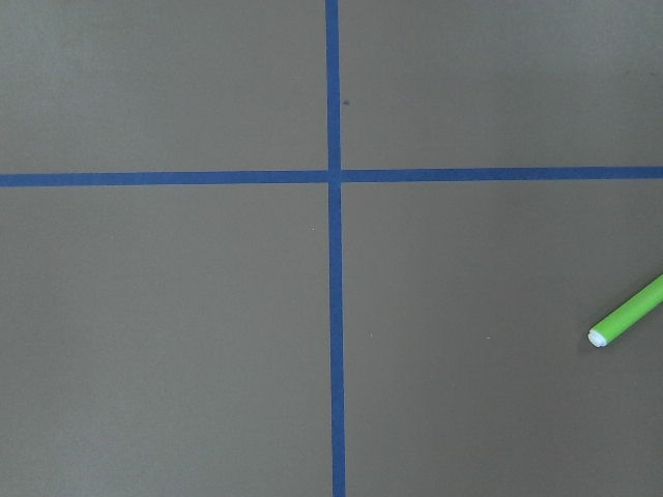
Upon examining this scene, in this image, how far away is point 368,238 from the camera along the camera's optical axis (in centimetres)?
38.1

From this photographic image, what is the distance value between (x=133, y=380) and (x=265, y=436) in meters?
0.113

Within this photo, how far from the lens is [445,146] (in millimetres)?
383

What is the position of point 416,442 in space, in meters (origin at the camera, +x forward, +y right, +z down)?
(0.377, 0.067, 0.151)

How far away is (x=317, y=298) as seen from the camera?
38.0cm

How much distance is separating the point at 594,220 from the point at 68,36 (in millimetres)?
445

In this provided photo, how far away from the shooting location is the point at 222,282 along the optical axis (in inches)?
14.98

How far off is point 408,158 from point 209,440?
27.2 cm

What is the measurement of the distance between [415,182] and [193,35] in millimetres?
214

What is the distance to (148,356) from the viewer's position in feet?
1.244

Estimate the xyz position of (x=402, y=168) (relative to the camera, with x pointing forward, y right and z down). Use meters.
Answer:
(0.383, 0.056, -0.066)

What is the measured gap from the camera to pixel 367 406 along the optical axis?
1.241 ft

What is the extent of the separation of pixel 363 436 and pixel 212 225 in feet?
0.671

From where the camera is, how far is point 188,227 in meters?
0.382

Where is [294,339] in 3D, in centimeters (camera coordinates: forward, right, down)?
(37.9, -2.9, 7.0)

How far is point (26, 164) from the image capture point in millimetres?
383

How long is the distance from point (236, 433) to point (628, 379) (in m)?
0.312

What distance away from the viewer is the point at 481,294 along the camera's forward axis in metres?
0.380
